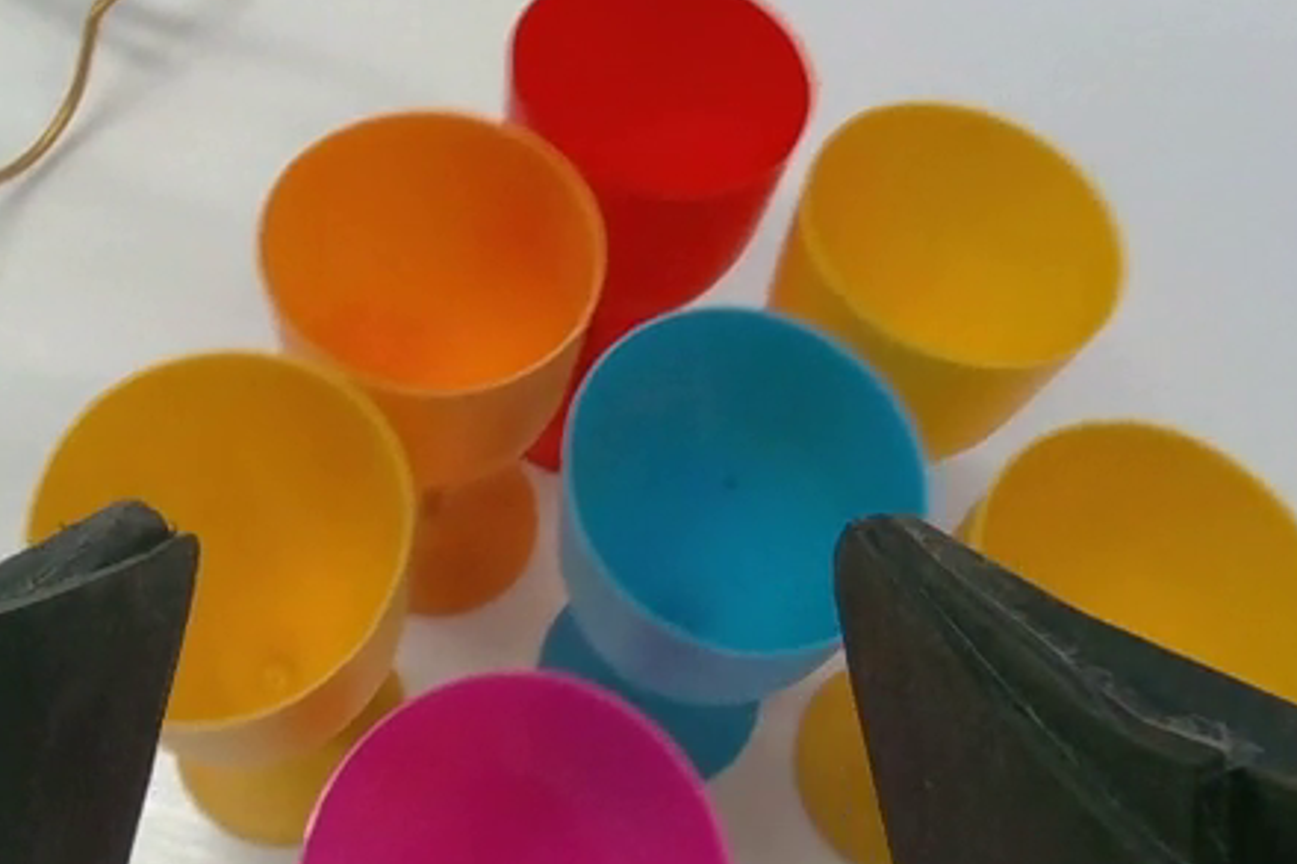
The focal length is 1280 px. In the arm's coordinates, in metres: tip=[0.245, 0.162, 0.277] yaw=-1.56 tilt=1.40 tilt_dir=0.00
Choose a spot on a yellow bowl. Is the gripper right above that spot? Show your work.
Yellow bowl: pixel (1124, 514)
Where the gripper would land: (473, 825)
Error right in the image ≈ 0.151 m
Error up in the image ≈ 0.064 m
Image right, in the arm's axes = (cos(yaw), sin(yaw)) = (cos(-1.56), sin(-1.56)) = (0.011, -1.000)
Image up, in the arm's axes = (-sin(yaw), cos(yaw)) = (1.000, 0.011)
Move = error right × image right + error up × image up = 0.151 × (0.011, -1.000) + 0.064 × (1.000, 0.011) = (0.066, -0.150) m
Goal = tip + move = (0.245, 0.162) + (0.066, -0.150) = (0.311, 0.012) m
Distance to move = √(0.066² + (-0.150)²) = 0.164 m
Lined up (within 0.02 m)? 0.164 ≥ 0.02, so no
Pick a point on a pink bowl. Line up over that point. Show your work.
Pink bowl: pixel (517, 862)
Where the gripper would land: (473, 825)
Error right in the image ≈ 0.011 m
Error up in the image ≈ -0.006 m
Image right, in the arm's axes = (cos(yaw), sin(yaw)) = (cos(-1.56), sin(-1.56)) = (0.011, -1.000)
Image up, in the arm's axes = (-sin(yaw), cos(yaw)) = (1.000, 0.011)
Move = error right × image right + error up × image up = 0.011 × (0.011, -1.000) + (-0.006) × (1.000, 0.011) = (-0.006, -0.011) m
Goal = tip + move = (0.245, 0.162) + (-0.006, -0.011) = (0.239, 0.151) m
Distance to move = √((-0.006)² + (-0.011)²) = 0.013 m
Lined up before moving (within 0.02 m)? 0.013 < 0.02, so yes
